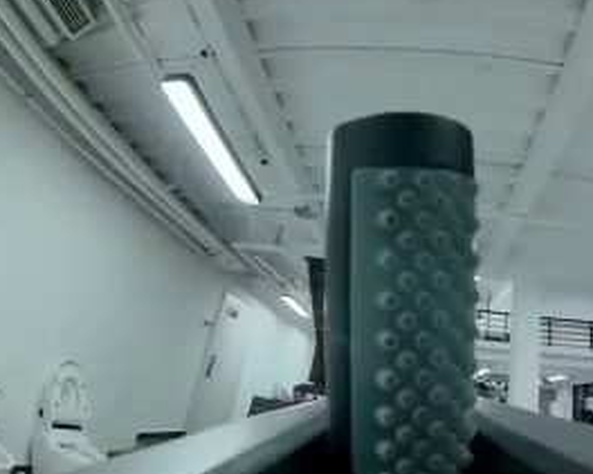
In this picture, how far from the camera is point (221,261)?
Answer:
Around 427 cm.
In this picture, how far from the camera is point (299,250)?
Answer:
Around 346 cm.
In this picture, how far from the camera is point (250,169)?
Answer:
Around 281 cm.
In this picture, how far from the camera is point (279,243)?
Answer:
Around 359 cm.
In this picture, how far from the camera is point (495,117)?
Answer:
Around 157 cm.
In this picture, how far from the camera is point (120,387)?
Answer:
Around 306 cm.
